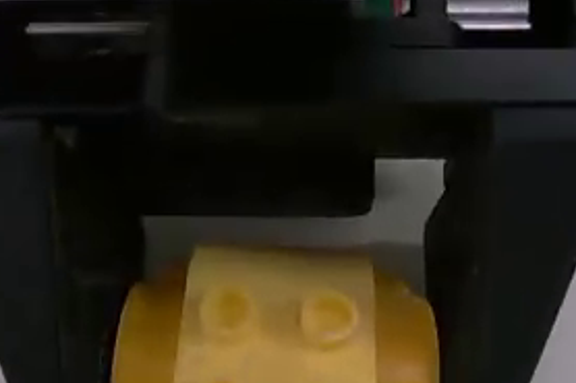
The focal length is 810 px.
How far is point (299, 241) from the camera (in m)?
0.193
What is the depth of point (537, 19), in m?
0.126
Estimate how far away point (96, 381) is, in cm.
13.6
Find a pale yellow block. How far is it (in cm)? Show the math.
Location: (276, 336)
Endpoints: (177, 359), (376, 368)
Apparent size = √((376 − 177)² + (368 − 359)²) = 199 px
Physical size ≈ 3.2 cm
Distance from the camera = focal length × physical size / apparent size = 810 × 3.2 / 199 = 13.0 cm
